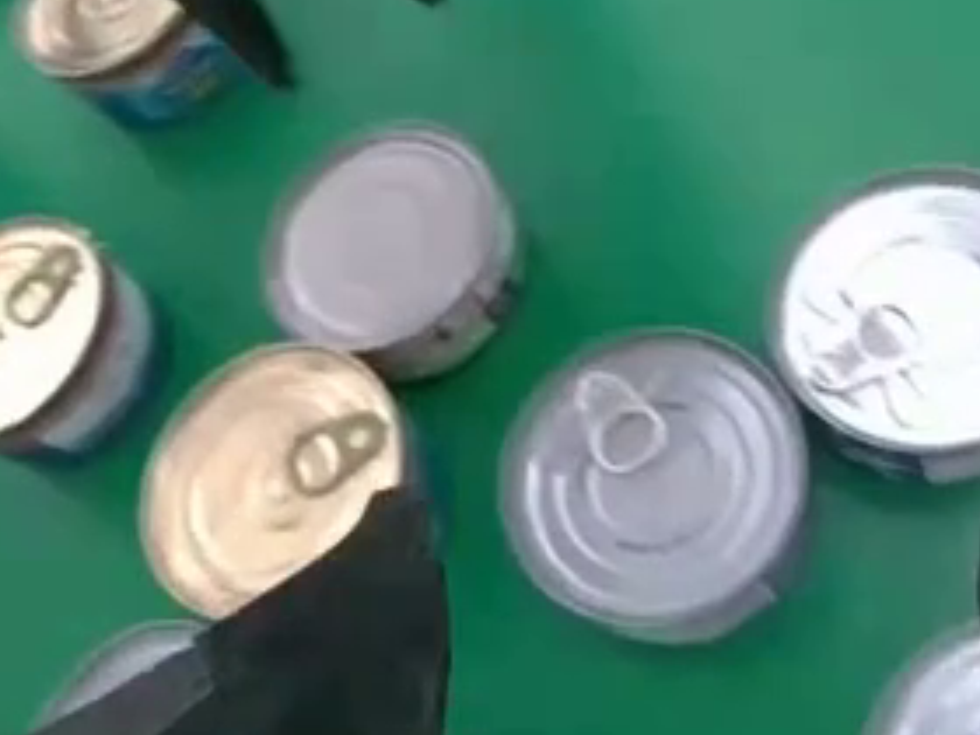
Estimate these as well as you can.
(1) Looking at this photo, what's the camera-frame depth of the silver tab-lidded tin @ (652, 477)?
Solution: approximately 0.316 m
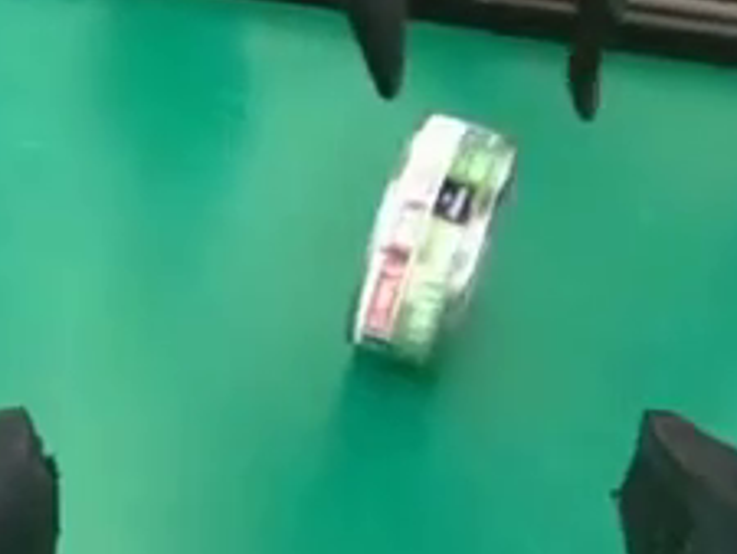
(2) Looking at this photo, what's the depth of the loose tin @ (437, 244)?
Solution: approximately 0.341 m
